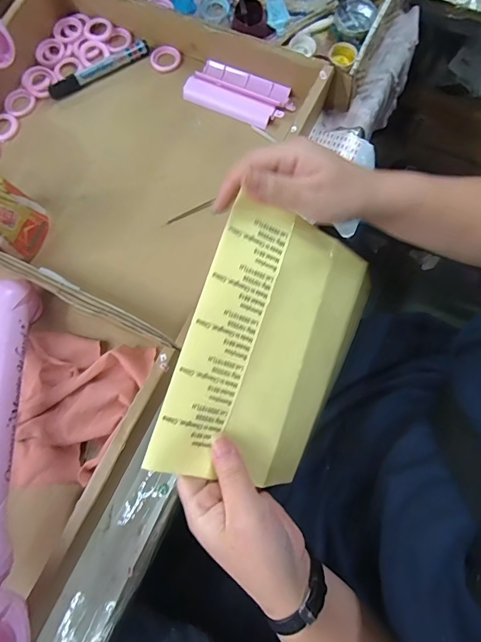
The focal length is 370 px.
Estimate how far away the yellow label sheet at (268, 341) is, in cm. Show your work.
Opposite edges: (296, 216), (203, 479)
True span parallel to the image plane ≈ 22.2 cm
Apparent span = sqrt((296 - 203)^2 + (479 - 216)^2) = 279 px
Depth = focal length * true span / apparent span = 370 * 22.2 / 279 = 29.4 cm
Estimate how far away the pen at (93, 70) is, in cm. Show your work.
Opposite edges: (49, 95), (148, 45)
True span parallel to the image plane ≈ 13.7 cm
Apparent span = sqrt((148 - 49)^2 + (95 - 45)^2) = 111 px
Depth = focal length * true span / apparent span = 370 * 13.7 / 111 = 45.7 cm
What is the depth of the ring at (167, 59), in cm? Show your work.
Opposite edges: (149, 58), (182, 58)
True span parallel to the image plane ≈ 4.1 cm
Apparent span = 182 - 149 = 33 px
Depth = focal length * true span / apparent span = 370 * 4.1 / 33 = 46.0 cm
